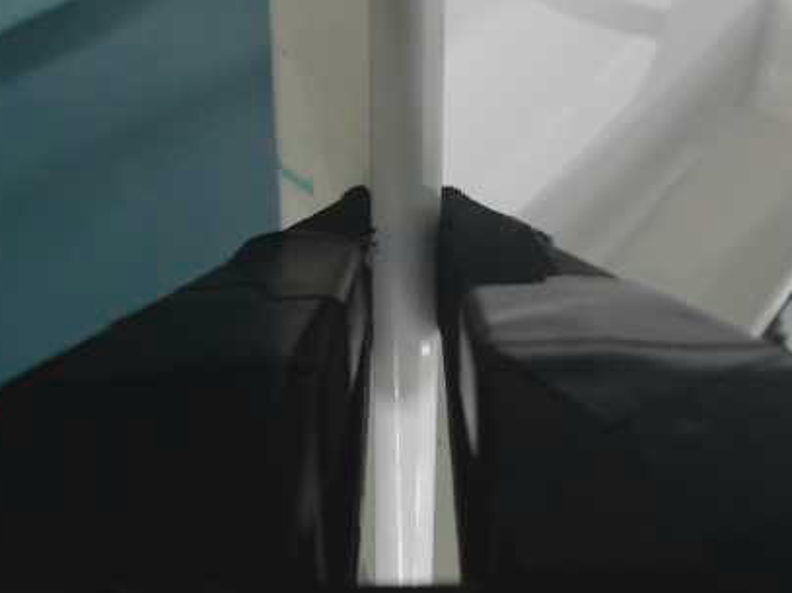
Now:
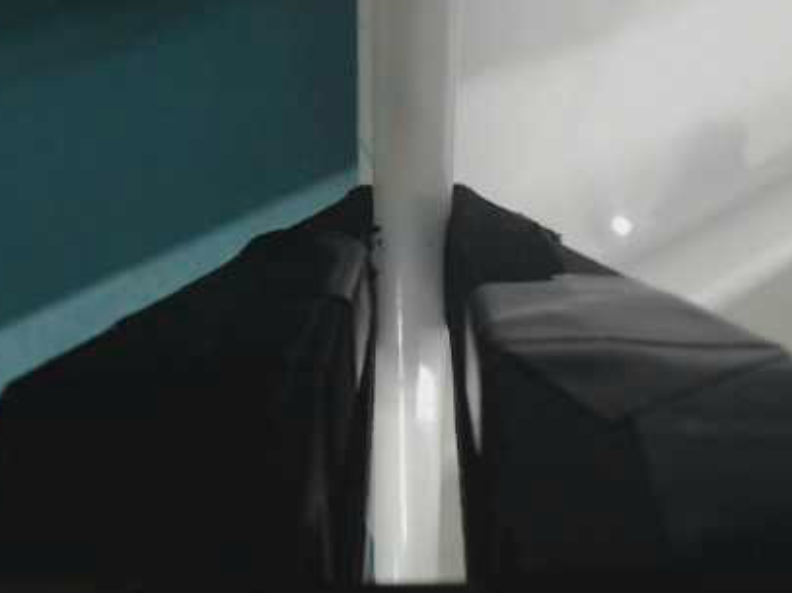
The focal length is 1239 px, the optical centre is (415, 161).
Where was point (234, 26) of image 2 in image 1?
out of view
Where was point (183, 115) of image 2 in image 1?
out of view
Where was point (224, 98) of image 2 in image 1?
out of view
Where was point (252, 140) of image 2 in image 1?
out of view
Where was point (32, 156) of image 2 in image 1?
out of view
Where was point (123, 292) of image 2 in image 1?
out of view
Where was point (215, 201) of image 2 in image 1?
out of view
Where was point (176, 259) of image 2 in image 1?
out of view
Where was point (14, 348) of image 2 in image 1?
out of view
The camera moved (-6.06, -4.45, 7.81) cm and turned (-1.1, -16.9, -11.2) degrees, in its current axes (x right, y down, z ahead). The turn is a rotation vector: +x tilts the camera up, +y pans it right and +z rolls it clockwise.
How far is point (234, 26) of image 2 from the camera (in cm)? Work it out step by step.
Match in image 1: out of view, so can't triangulate
Estimated depth ≈ 20.6 cm
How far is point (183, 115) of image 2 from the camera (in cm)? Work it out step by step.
Match in image 1: out of view, so can't triangulate
Estimated depth ≈ 20.7 cm
